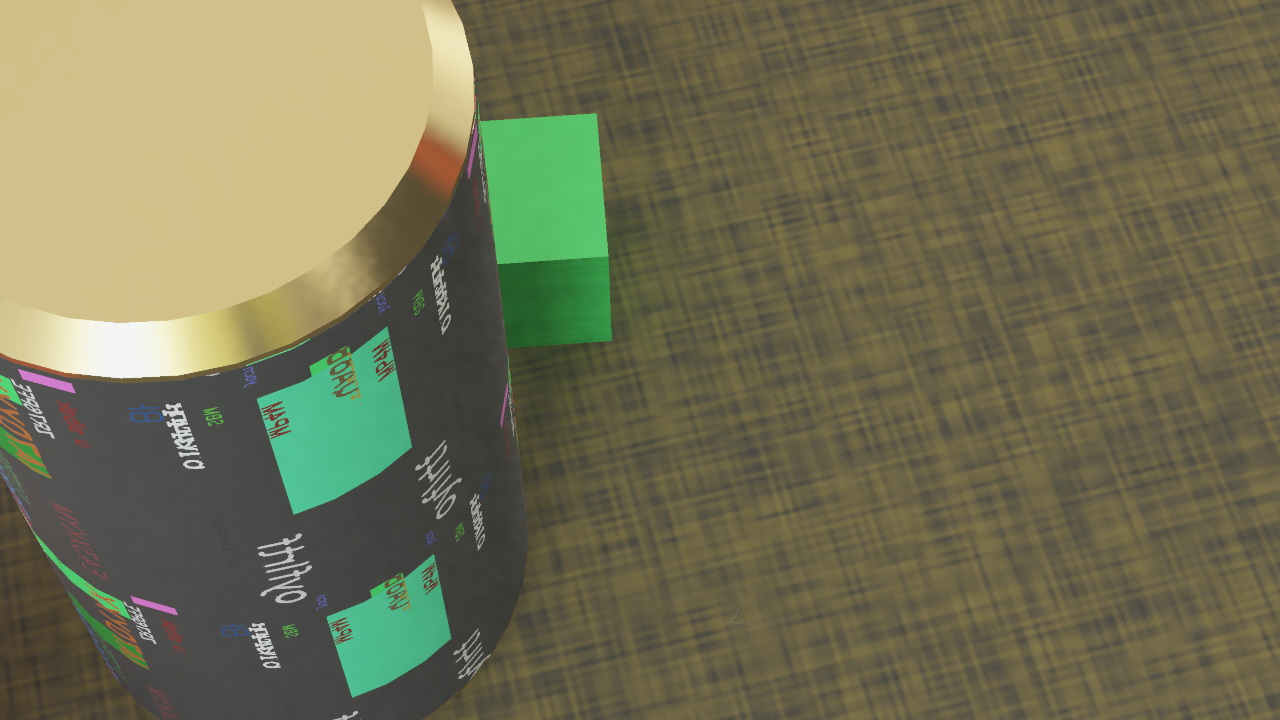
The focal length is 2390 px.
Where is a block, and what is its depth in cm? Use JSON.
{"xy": [549, 229], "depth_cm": 35.4}
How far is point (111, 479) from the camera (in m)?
0.259
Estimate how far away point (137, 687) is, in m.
0.331
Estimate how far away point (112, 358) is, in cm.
23.7
